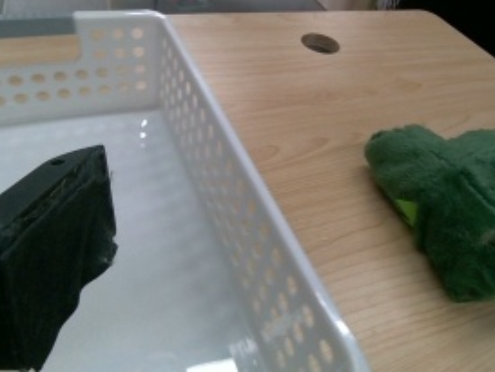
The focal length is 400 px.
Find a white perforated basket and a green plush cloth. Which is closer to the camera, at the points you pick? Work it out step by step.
White perforated basket: pixel (209, 298), depth ≈ 23.2 cm
Green plush cloth: pixel (441, 176), depth ≈ 26.0 cm
Compare the depths: 23.2 < 26.0
Closer to the camera: white perforated basket
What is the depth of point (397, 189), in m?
0.284
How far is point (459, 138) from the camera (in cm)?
29.0
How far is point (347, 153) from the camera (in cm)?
34.9
